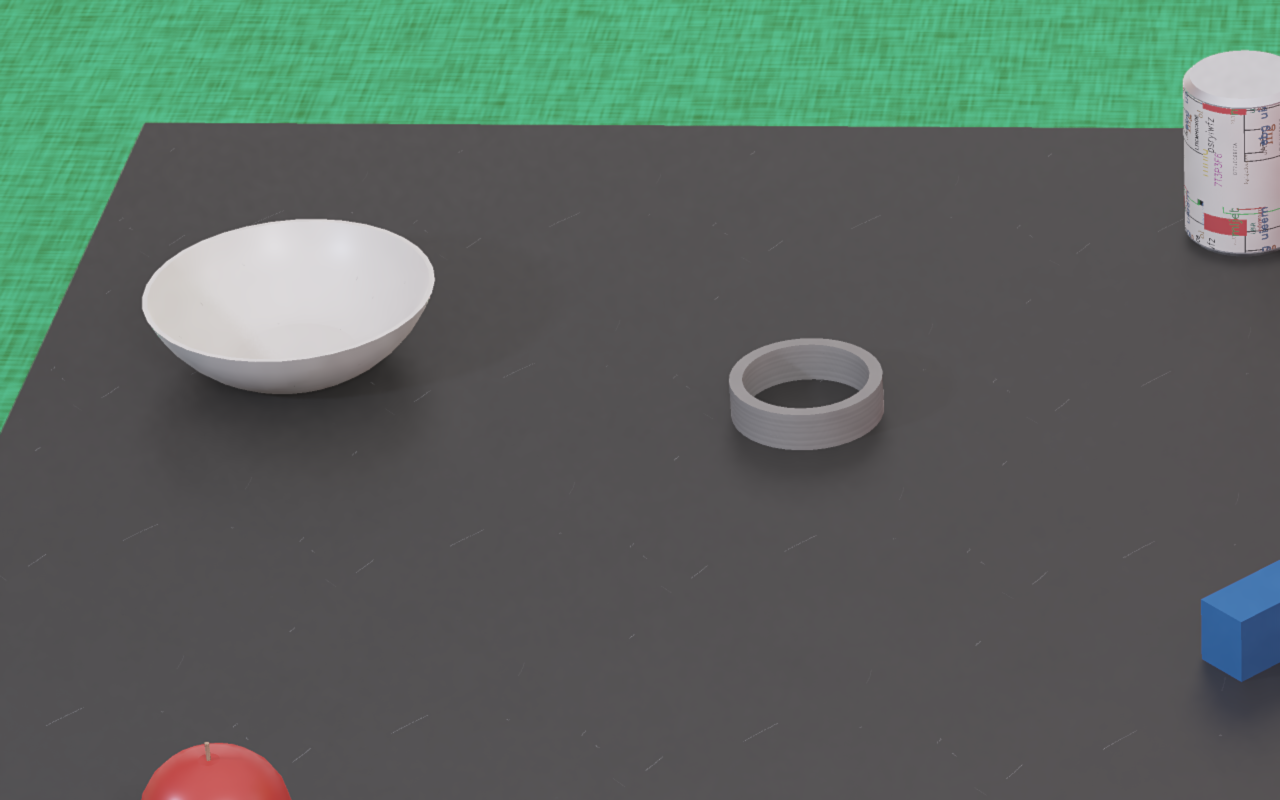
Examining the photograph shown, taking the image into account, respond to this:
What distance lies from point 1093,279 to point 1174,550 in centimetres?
32.3

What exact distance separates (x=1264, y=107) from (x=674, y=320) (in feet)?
1.262

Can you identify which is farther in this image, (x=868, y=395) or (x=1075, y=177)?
(x=1075, y=177)

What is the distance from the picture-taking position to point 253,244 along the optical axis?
10.901 feet

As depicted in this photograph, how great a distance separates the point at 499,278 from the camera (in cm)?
334.8

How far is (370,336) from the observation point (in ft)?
10.771

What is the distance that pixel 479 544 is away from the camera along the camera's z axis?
307.3 cm

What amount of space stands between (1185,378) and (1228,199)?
0.512 ft

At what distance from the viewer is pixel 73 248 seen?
16.892 feet

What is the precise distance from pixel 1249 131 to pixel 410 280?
0.523m

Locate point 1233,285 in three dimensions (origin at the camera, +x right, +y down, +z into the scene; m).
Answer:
(0.366, -0.071, 3.281)

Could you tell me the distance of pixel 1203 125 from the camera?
3.274 metres

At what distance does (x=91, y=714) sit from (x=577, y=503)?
332 millimetres

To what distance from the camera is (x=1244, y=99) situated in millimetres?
3256

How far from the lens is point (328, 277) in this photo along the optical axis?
332.0 centimetres

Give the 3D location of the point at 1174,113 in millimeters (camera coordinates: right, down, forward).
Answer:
(527, -282, 5247)

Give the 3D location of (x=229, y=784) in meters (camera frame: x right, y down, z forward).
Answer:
(-0.212, 0.199, 2.750)

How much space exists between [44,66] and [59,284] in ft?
1.567

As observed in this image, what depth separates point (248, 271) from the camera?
3320 millimetres
